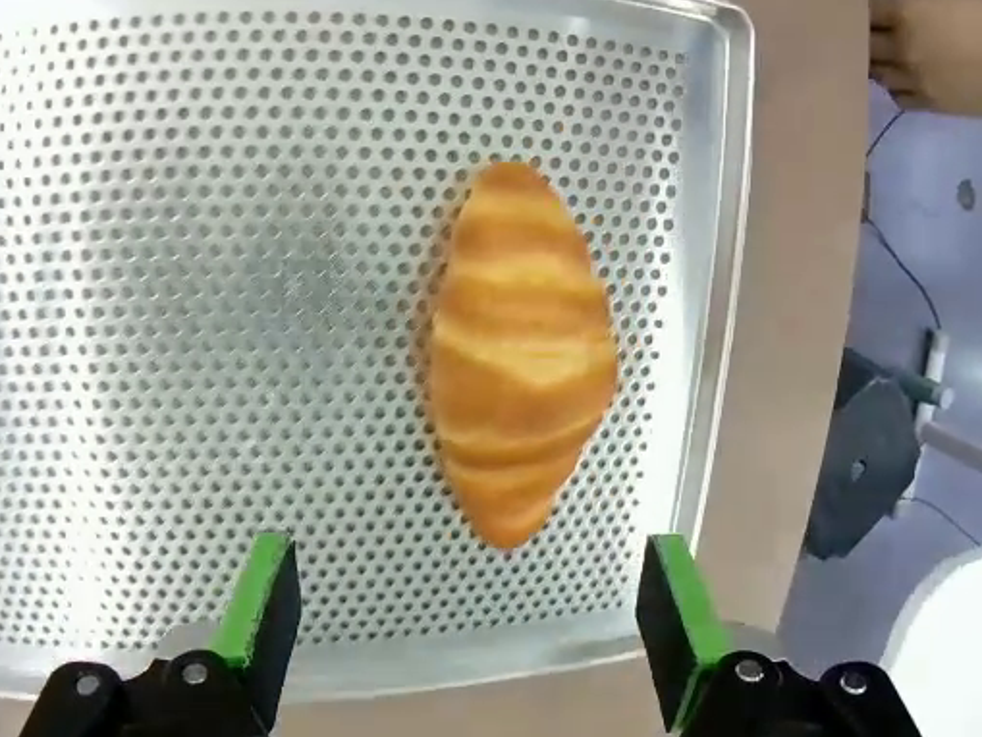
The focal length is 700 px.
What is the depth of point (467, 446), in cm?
24.4
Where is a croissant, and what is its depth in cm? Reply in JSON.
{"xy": [519, 354], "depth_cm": 22.6}
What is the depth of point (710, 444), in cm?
29.9
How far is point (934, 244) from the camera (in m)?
1.444
